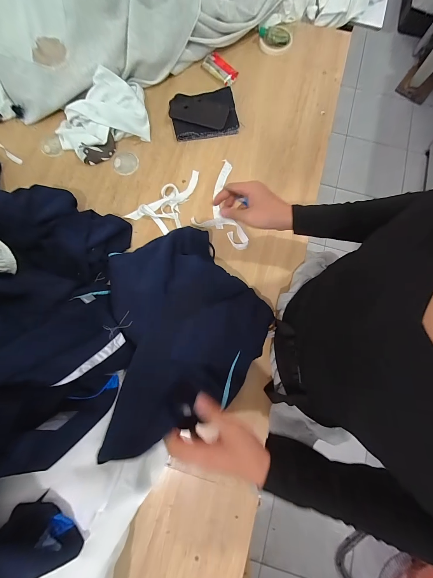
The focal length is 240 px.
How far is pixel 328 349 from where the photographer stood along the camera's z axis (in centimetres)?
33.5

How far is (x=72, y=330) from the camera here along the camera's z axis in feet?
1.36

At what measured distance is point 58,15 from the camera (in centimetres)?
56.6

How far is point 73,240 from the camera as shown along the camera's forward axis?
1.802 ft

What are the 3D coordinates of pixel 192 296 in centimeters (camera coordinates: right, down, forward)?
(-4.9, 1.5, 50.8)

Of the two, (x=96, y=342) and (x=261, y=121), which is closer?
(x=96, y=342)

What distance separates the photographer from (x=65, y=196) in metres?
0.56

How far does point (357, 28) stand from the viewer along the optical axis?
732 mm

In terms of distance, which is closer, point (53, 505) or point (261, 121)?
point (53, 505)

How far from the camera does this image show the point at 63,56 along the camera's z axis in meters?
0.59

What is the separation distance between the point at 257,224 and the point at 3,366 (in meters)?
0.46

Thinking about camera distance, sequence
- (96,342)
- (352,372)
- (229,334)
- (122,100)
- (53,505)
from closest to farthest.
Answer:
1. (352,372)
2. (53,505)
3. (96,342)
4. (229,334)
5. (122,100)

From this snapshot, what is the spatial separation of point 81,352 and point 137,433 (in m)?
0.16

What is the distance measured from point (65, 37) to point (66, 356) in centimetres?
74.7

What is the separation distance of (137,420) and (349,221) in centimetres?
51.9

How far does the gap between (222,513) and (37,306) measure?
522mm

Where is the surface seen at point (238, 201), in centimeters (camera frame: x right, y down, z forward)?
(4.5, -18.1, 50.0)

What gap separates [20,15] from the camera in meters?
0.60

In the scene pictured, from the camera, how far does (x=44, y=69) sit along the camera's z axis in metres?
0.59

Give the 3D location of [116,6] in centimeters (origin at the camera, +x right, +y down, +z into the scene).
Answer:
(-23.6, -66.8, 57.1)

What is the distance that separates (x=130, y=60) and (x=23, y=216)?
485 millimetres

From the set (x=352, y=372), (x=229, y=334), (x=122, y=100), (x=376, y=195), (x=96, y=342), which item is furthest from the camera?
(x=376, y=195)
